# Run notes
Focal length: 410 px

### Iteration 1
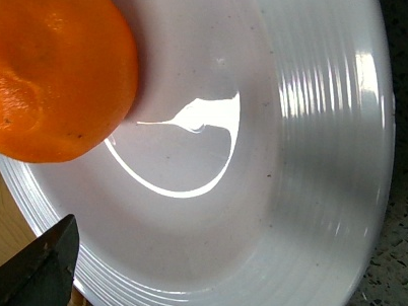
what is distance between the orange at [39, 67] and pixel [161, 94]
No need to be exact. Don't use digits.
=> five centimetres

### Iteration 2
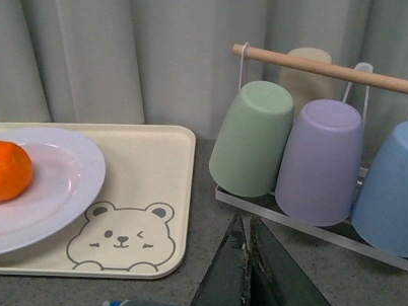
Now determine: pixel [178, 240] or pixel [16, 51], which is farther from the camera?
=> pixel [16, 51]
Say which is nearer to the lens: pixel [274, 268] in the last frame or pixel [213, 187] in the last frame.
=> pixel [274, 268] in the last frame
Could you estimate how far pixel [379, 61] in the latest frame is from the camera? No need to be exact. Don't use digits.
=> fifty-eight centimetres
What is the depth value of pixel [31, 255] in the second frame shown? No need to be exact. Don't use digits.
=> forty-three centimetres
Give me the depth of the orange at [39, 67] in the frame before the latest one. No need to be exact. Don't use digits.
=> thirteen centimetres
